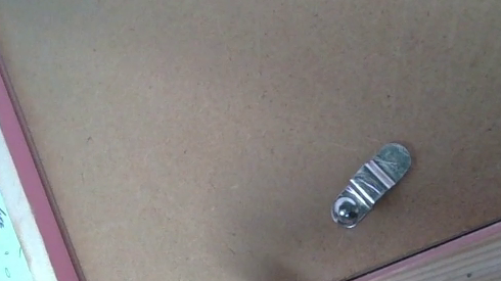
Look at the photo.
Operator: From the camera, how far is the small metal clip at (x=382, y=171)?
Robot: 9.8 centimeters
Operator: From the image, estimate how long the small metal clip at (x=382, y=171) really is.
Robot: 2.4 centimeters
